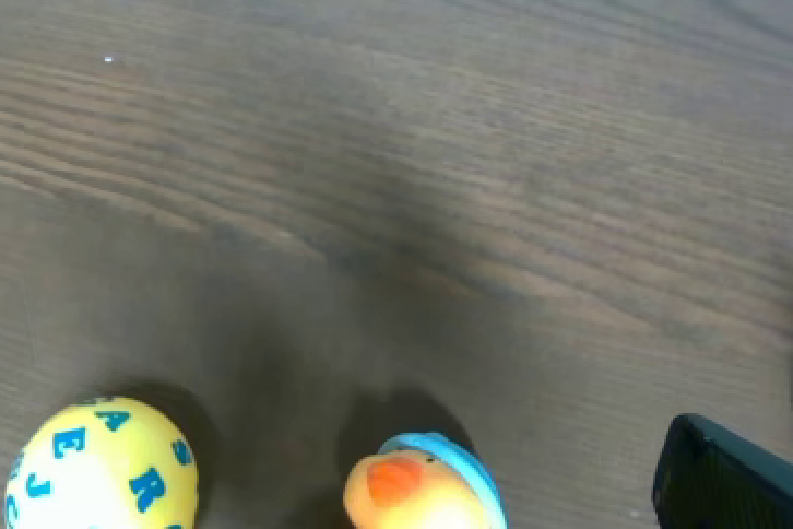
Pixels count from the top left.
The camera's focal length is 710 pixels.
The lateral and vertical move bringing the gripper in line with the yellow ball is 2.6in left and 4.3in down.
